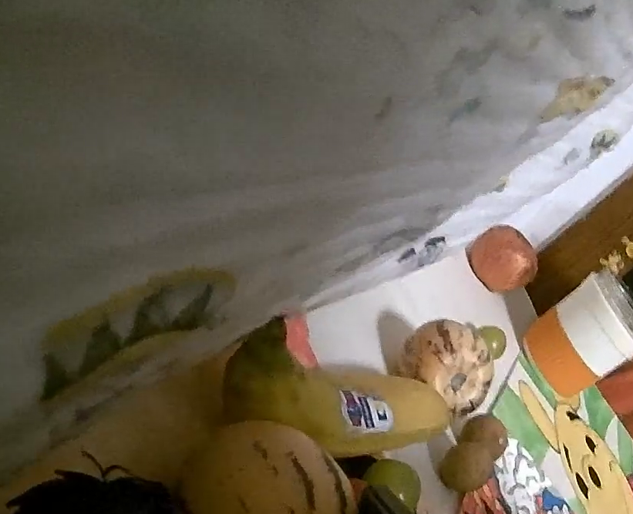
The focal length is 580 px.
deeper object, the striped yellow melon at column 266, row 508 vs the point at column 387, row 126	The striped yellow melon at column 266, row 508
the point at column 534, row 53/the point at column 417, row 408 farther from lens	The point at column 417, row 408
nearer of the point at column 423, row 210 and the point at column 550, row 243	The point at column 423, row 210
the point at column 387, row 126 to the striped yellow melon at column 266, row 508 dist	9.4 centimeters
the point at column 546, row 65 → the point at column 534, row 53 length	1.2 centimeters
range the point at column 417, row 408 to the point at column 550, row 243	39.7 centimeters
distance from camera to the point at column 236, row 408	17.4 centimeters
